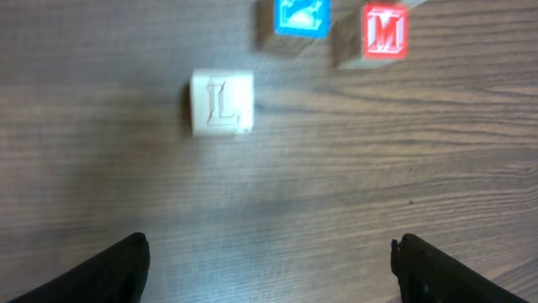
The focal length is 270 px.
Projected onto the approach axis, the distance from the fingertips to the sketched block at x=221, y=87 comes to 64 millimeters.
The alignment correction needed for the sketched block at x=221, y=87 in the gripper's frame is 23 millimeters left and 41 millimeters up.
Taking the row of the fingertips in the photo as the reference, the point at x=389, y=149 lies above it.
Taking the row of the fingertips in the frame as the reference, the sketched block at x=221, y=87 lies above it.
